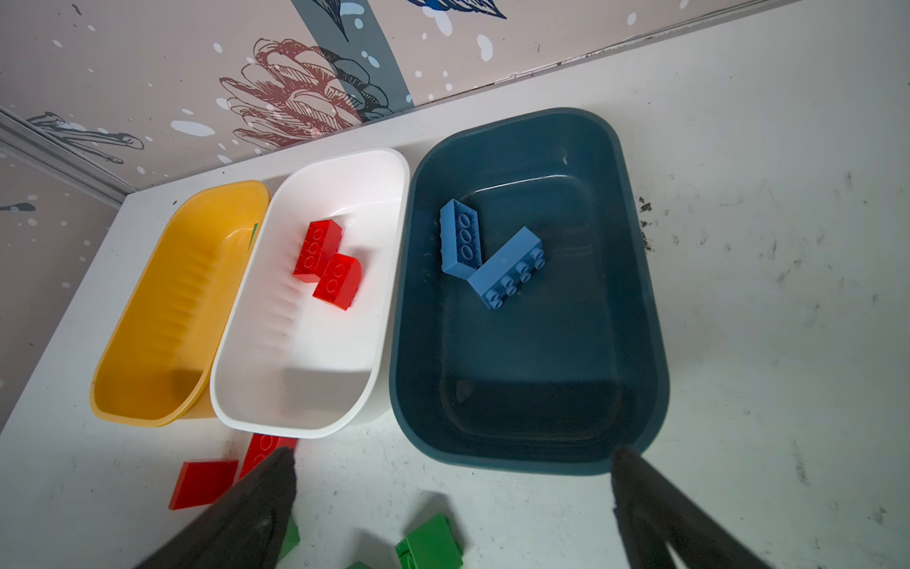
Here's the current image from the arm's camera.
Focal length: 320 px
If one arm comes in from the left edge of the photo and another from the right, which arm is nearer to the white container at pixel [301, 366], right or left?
left
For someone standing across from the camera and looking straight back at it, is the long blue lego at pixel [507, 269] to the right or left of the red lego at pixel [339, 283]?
left
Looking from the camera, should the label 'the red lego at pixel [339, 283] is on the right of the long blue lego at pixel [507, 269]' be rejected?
yes
